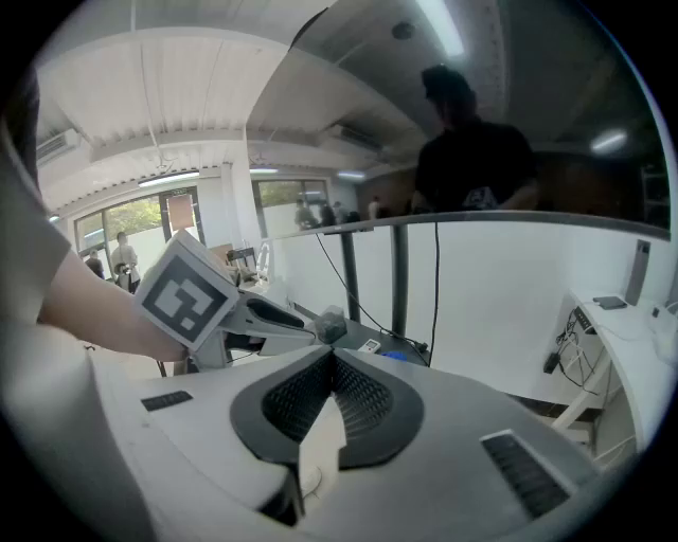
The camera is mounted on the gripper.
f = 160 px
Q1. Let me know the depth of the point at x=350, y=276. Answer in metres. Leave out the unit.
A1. 0.608

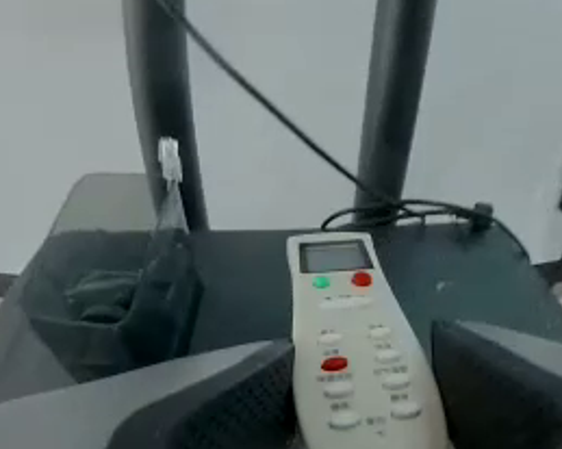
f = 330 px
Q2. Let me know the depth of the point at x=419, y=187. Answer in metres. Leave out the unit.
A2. 0.753

